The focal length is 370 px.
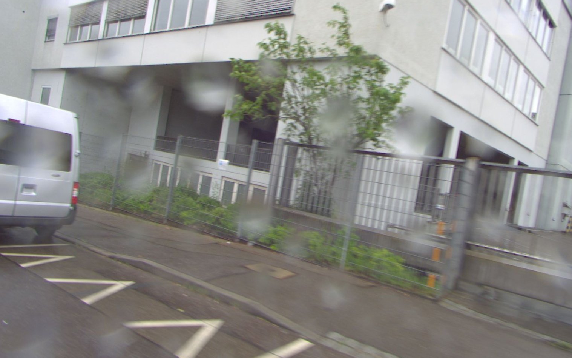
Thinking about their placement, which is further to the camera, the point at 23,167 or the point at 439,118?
the point at 439,118

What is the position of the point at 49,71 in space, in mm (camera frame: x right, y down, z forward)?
(-14267, -6246, 23653)

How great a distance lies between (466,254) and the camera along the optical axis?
630 cm

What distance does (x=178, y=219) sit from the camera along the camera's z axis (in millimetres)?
9412

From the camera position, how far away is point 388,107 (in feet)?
25.1

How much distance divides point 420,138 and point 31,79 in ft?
81.9

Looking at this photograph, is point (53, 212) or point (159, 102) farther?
point (159, 102)

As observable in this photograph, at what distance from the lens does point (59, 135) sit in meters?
6.65

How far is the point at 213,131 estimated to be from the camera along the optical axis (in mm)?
24006

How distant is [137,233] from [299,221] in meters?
3.49

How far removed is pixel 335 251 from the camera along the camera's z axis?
698 centimetres

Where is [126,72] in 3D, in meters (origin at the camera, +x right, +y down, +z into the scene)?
(-7.80, -5.01, 18.89)

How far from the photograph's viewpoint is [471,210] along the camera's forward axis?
6.43 meters

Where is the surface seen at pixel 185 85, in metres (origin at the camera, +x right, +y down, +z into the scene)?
(-5.07, -4.56, 19.36)

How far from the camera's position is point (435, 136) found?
65.2 feet

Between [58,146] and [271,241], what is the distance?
415cm

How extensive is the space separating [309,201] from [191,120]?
52.9 feet

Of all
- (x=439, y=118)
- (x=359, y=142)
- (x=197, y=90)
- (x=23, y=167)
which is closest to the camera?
(x=23, y=167)

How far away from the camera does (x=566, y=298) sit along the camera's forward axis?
5.40 m

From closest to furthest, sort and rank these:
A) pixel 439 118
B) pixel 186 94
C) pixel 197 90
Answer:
pixel 439 118
pixel 197 90
pixel 186 94

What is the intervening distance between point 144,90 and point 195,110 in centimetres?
329

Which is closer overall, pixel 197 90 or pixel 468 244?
pixel 468 244

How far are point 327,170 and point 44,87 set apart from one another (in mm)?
22233
